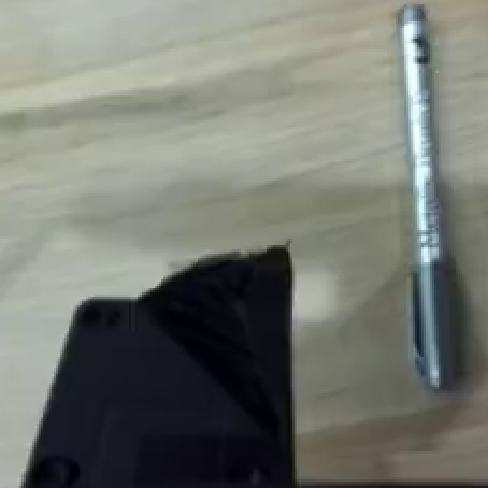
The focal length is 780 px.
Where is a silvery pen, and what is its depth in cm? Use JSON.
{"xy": [424, 203], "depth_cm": 28.7}
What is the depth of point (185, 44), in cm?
30.3
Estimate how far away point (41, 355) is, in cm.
29.0
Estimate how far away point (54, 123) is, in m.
0.300
